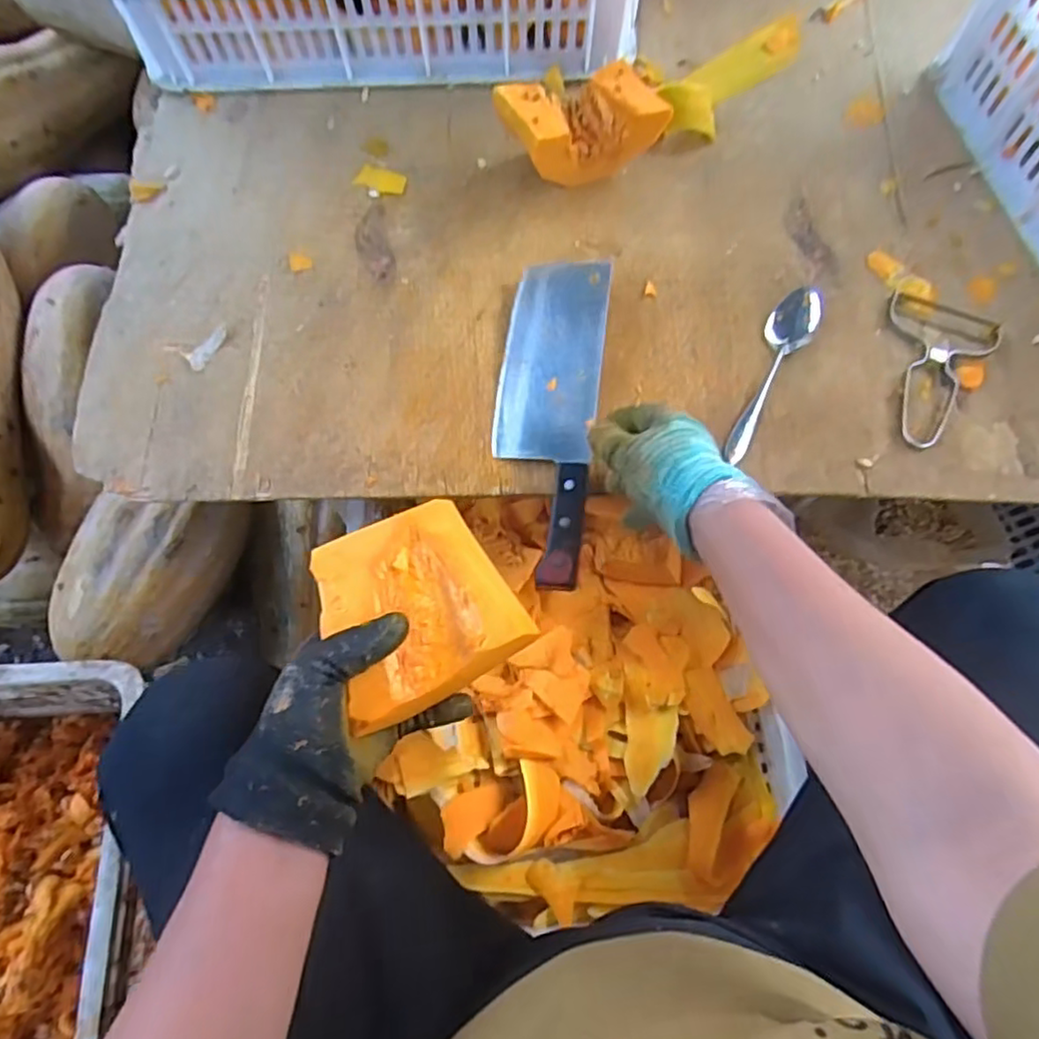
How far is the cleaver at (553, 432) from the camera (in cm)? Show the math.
Opposite edges: (578, 262), (538, 587)
True span: about 26.7 cm
Span in pixels = sqrt((578 - 538)^2 + (587 - 262)^2) = 327 px
Focal length: about 660 px
Depth = focal length * true span / span in pixels = 660 * 26.7 / 327 = 53.9 cm
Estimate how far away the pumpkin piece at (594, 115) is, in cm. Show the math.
Opposite edges: (518, 140), (673, 109)
True span: about 14.2 cm
Span in pixels = sqrt((673 - 518)^2 + (140 - 109)^2) = 158 px
Depth = focal length * true span / span in pixels = 660 * 14.2 / 158 = 59.3 cm
